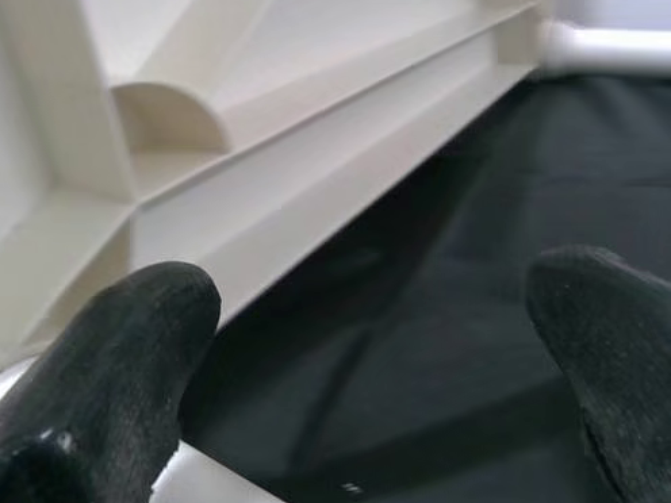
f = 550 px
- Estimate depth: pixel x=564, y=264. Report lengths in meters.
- 0.091 meters
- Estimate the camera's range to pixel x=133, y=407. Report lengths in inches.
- 2.7 inches
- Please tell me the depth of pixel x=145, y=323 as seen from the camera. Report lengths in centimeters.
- 7.4 centimeters
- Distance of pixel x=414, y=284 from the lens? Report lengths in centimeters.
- 25.9 centimeters
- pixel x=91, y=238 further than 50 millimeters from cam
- Yes
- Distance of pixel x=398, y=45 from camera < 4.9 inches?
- No
